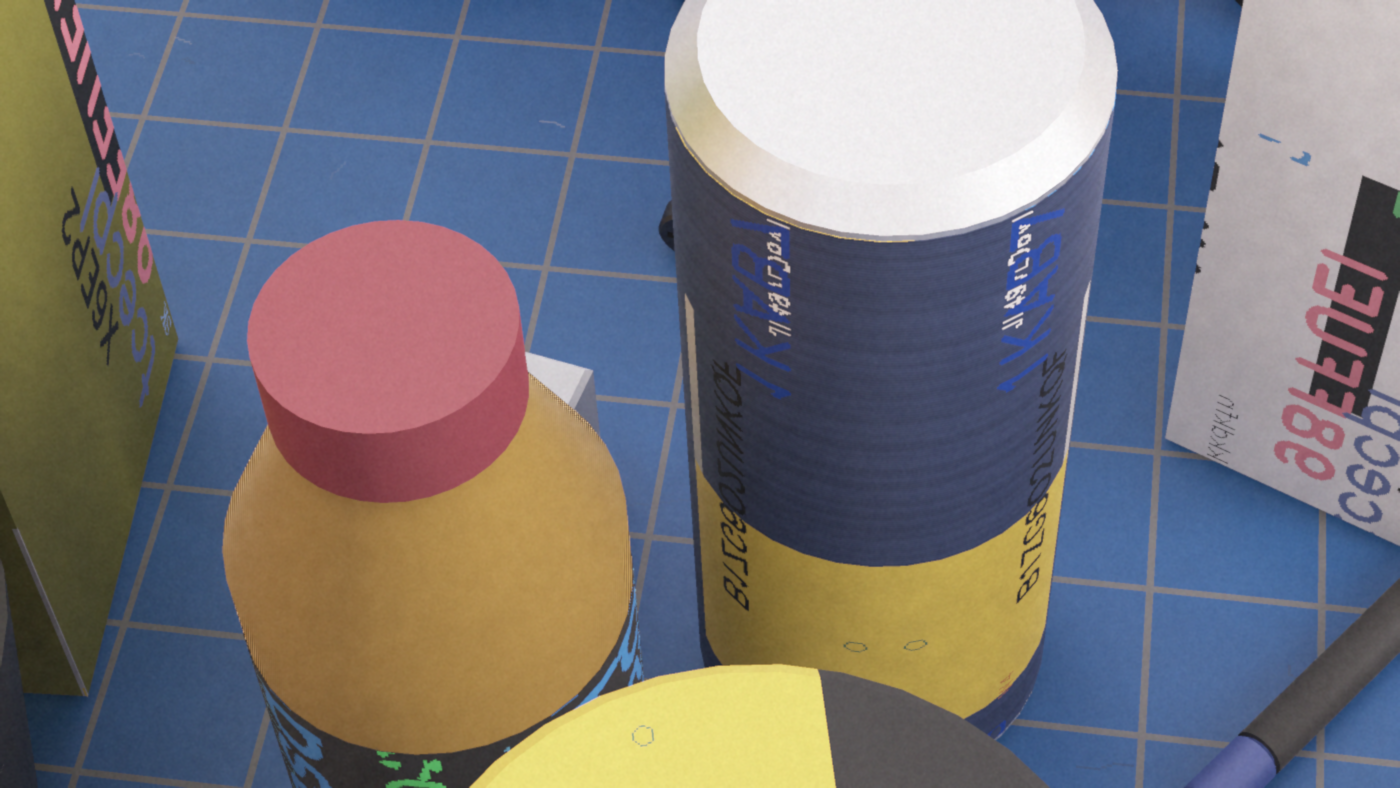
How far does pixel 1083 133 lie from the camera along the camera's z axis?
11.96 inches

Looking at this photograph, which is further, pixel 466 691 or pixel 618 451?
pixel 618 451

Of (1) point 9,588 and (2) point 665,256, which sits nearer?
(1) point 9,588

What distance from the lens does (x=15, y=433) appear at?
0.376m

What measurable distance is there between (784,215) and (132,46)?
0.237 meters

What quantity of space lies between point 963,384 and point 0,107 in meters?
0.139

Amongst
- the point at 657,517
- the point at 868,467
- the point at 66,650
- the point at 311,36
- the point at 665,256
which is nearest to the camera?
the point at 868,467

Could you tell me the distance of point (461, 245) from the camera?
0.300 m

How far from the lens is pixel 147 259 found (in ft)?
1.433

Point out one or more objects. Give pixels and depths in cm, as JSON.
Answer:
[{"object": "can", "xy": [884, 327], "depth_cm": 31.0}]

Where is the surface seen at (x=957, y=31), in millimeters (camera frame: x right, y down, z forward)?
(30, -42, 310)

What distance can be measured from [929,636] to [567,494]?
75 millimetres

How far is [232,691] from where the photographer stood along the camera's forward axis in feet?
1.365

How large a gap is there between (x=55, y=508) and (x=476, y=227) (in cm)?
10.6

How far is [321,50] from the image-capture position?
1.638 feet

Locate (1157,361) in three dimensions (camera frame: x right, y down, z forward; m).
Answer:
(0.077, -0.005, 0.449)

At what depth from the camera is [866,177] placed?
29.7 centimetres

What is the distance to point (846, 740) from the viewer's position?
0.780 ft
